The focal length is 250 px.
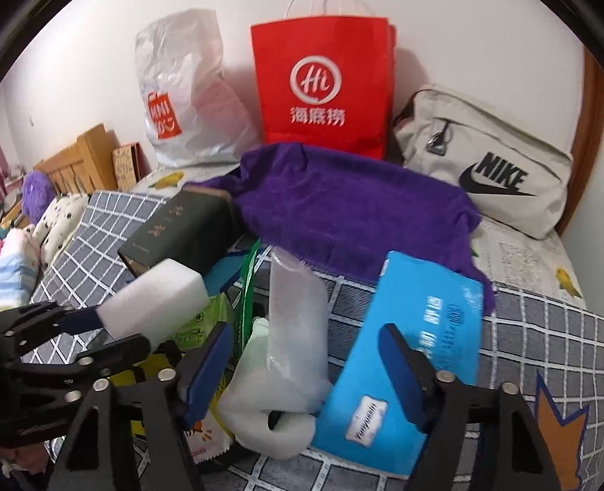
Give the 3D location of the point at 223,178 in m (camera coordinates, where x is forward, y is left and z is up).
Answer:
(0.331, 0.113, 0.097)

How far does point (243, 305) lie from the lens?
0.186m

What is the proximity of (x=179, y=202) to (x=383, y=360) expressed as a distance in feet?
0.822

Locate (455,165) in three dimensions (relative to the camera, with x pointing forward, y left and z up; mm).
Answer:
(301, -228, 124)

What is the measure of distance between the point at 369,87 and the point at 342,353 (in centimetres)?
35.9

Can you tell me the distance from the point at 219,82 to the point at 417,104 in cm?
34.5

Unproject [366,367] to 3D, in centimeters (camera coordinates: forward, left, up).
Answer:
(12.2, -3.6, -6.8)

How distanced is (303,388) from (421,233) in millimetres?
240

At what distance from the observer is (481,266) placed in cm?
24.2

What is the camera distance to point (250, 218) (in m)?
0.263

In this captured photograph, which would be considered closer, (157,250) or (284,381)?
(284,381)

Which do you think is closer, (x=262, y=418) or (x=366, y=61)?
(x=262, y=418)

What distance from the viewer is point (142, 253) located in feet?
0.632

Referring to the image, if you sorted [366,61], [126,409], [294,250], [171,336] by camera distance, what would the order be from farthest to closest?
[366,61], [294,250], [171,336], [126,409]

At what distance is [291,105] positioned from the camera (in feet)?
1.231

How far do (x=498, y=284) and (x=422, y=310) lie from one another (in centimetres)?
15.5

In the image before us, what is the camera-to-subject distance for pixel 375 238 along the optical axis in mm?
271

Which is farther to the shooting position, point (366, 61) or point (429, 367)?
point (366, 61)

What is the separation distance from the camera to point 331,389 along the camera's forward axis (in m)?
0.125

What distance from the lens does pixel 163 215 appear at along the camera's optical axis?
0.231 meters

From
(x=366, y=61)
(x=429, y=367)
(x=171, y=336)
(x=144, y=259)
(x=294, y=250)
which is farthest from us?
(x=366, y=61)

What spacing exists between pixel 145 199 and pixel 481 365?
498mm

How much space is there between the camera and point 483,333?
17.6 cm
